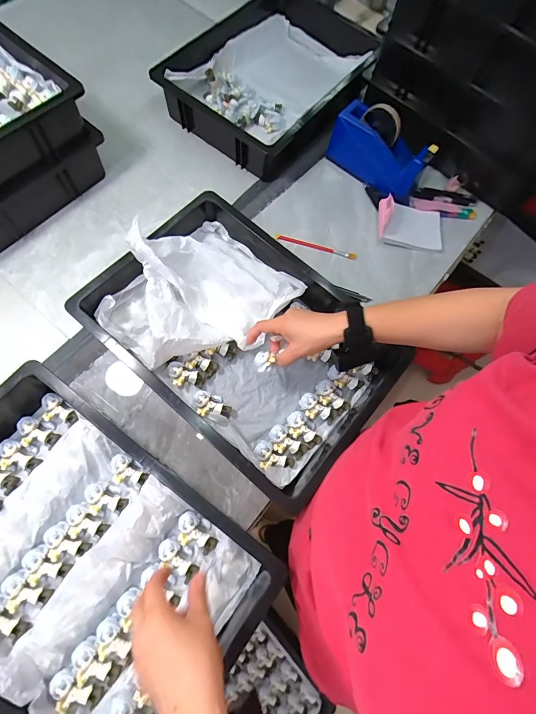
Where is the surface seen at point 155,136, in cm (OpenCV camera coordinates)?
(-24.3, -47.5, 72.0)

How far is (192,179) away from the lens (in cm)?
69.8

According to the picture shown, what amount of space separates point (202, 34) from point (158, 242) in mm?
637

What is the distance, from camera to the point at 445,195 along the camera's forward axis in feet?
2.17

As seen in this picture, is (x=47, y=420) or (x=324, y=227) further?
(x=324, y=227)

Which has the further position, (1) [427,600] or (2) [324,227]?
(2) [324,227]

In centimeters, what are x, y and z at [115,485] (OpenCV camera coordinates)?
(-22.4, 18.9, 48.9)

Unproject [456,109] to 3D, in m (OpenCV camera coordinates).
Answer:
(0.317, -0.416, 0.561)

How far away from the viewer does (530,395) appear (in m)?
0.21

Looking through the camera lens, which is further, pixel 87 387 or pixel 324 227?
pixel 324 227

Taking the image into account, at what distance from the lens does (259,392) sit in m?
0.56

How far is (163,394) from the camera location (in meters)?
0.46

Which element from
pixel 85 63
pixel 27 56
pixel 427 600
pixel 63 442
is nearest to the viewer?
pixel 427 600

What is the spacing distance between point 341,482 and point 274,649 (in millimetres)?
897

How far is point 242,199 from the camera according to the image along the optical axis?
68.5cm

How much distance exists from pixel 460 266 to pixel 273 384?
0.57 m

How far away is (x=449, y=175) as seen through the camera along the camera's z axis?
0.67 m

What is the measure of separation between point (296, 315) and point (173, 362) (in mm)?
219

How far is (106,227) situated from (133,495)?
497 millimetres

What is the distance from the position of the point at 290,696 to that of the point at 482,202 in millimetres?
1307

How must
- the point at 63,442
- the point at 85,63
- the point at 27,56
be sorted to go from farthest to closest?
the point at 85,63
the point at 27,56
the point at 63,442

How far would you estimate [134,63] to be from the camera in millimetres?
815

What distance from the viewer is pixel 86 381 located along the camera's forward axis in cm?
55.0
